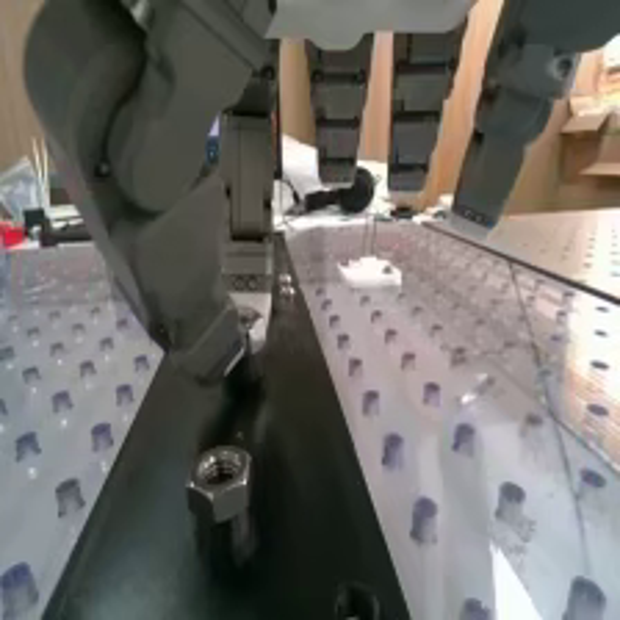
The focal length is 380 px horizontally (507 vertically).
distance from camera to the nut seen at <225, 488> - 7.7 cm
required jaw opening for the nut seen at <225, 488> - 1.2 cm
